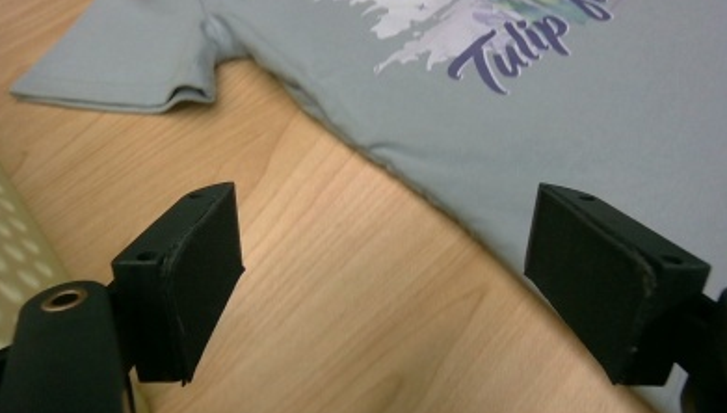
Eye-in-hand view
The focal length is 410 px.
Find the depth of the spot at (543, 133). Use a full sentence. -> The spot at (543, 133) sits 8.1 inches from the camera.
In the actual world, the spot at (255, 300) is how far from the spot at (218, 172)? Use a full sentence. -> Measured point to point, the spot at (255, 300) and the spot at (218, 172) are 2.9 inches apart.
The spot at (467, 110) — depth? Use a full sentence. -> In camera coordinates, the spot at (467, 110) has a depth of 8.5 inches.
